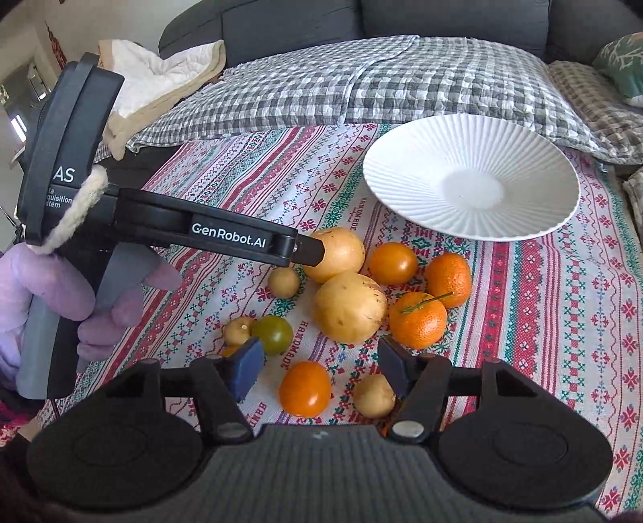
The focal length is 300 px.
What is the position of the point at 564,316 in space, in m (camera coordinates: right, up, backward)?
(0.181, -0.032, -0.164)

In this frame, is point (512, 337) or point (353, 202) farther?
point (353, 202)

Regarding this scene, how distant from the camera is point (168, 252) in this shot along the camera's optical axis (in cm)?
33.7

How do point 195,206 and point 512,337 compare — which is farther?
point 512,337

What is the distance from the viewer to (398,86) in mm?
362

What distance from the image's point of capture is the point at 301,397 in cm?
17.1

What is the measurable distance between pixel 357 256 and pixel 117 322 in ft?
0.553

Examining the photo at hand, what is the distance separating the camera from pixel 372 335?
19.7 cm

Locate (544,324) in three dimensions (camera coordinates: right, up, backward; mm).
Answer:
(160, -36, -166)

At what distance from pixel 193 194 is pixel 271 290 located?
264 mm

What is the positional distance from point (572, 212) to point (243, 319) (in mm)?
273

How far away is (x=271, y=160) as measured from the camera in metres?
0.411

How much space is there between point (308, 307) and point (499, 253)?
0.161m

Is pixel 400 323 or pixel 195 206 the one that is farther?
pixel 400 323

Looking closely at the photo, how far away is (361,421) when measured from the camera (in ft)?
0.559

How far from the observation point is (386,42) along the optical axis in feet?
1.968

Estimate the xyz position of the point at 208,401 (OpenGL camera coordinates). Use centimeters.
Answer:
(-2.8, -3.2, -6.6)

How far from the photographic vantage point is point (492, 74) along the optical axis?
0.331 metres

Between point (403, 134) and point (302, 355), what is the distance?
0.256 metres

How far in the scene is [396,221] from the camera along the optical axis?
260mm

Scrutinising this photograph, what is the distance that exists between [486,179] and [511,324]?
0.163 meters

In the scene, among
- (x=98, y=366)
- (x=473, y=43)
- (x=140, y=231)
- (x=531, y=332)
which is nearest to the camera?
(x=140, y=231)

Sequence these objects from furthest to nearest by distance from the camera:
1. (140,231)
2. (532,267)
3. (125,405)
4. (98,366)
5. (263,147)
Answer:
(263,147)
(98,366)
(532,267)
(140,231)
(125,405)
